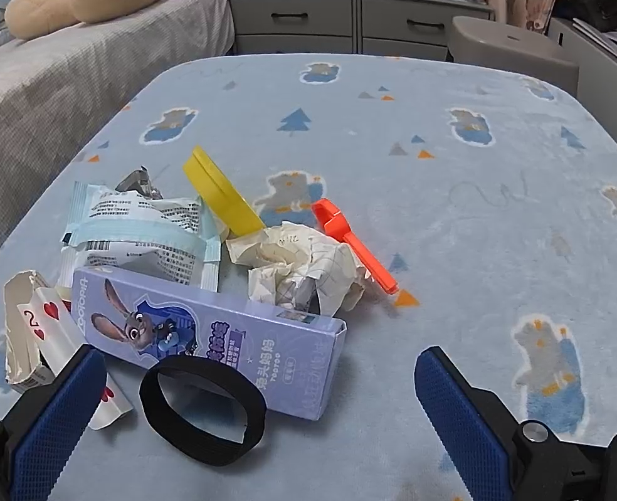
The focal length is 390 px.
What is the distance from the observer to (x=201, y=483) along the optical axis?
0.158m

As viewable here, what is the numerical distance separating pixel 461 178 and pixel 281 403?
0.835 feet

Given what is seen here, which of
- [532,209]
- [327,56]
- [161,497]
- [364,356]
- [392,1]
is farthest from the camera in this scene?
[392,1]

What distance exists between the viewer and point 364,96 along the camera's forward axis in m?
0.444

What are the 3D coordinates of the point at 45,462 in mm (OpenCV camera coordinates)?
(-57, 49, 62)

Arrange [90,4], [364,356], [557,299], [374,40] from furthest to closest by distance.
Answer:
1. [374,40]
2. [90,4]
3. [557,299]
4. [364,356]

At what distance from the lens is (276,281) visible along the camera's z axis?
0.199m

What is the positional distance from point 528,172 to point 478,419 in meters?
0.333

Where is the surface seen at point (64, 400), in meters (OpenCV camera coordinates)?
(-0.059, 0.038, 0.075)

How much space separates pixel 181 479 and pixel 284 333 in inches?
3.62

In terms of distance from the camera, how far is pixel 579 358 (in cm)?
19.6

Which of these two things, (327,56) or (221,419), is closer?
(221,419)

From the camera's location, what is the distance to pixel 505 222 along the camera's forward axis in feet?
0.930

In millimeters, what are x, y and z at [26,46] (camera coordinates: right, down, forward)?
(-767, -574, 745)

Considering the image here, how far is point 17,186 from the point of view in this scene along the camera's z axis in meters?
0.532

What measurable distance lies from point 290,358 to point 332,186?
7.26 inches

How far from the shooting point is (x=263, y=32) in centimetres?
122.0

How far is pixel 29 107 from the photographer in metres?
0.529

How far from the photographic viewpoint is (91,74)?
0.662 m

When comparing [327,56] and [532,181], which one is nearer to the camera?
[532,181]

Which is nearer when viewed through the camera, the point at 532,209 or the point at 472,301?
the point at 472,301

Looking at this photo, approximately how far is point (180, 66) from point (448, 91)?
16.64 inches

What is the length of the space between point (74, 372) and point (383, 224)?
23.6 cm
